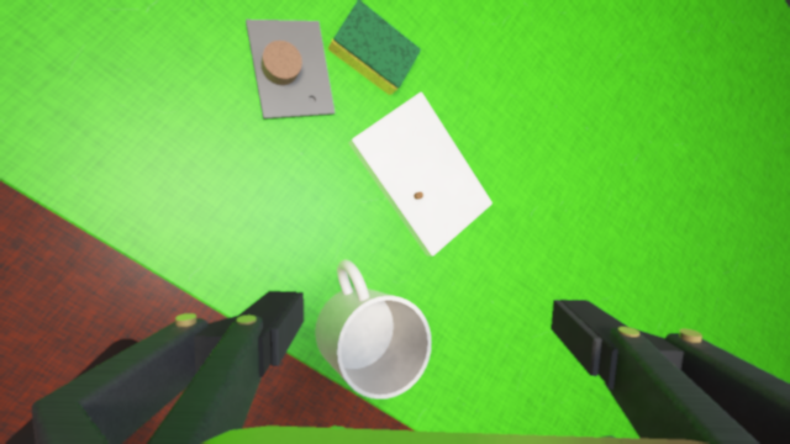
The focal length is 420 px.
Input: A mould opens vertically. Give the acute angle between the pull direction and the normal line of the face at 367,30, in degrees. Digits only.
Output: 0
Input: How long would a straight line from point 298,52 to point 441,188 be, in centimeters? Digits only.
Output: 21.0
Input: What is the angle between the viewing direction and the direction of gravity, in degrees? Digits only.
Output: 23
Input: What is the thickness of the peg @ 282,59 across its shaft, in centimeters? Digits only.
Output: 3.7
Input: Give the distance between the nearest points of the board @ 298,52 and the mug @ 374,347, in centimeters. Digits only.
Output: 15.7
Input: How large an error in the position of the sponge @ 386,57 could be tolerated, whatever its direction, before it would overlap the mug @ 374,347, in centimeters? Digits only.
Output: 19.8
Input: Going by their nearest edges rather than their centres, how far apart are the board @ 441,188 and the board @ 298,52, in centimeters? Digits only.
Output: 3.3
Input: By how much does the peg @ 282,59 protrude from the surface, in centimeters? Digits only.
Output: 2.1
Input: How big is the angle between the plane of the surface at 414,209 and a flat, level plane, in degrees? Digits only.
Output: 0
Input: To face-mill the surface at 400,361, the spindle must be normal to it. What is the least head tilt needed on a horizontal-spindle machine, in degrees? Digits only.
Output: 0
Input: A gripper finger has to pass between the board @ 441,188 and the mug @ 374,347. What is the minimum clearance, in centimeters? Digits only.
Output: 7.1
